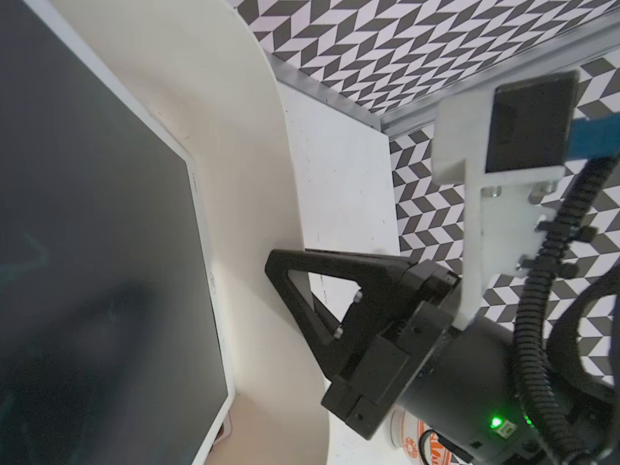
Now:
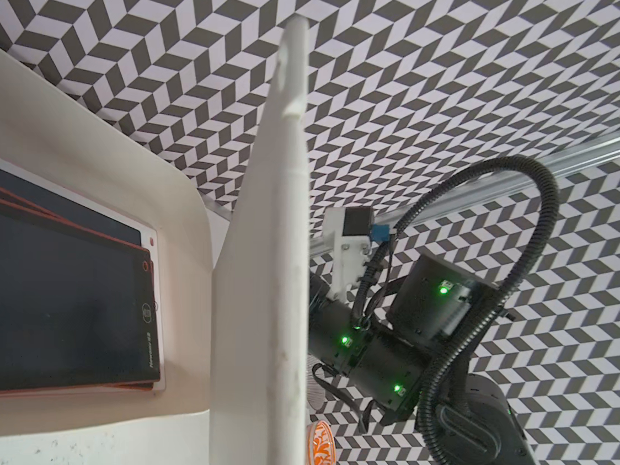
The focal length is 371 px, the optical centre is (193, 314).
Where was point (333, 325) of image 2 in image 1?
moved
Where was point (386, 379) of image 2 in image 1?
moved
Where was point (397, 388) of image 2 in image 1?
moved
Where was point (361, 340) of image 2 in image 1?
moved
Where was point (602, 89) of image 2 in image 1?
out of view
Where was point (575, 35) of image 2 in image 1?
out of view
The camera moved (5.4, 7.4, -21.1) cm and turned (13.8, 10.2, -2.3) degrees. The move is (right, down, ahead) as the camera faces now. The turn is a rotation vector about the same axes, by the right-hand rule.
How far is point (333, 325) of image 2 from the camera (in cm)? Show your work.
Same point in image 1: it moved, so can't triangulate
Depth ≈ 31.0 cm
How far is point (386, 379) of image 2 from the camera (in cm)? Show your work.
Same point in image 1: it moved, so can't triangulate
Depth ≈ 29.6 cm
